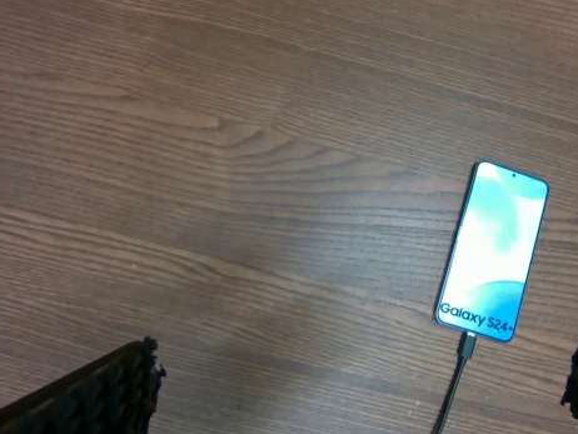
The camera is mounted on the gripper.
> gripper pushed 21 inches where it points... still short of the phone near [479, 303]? Write 1 for yes and 0 for no.
0
> Side offset from my fingertips to the phone? Round it.
5 inches to the right
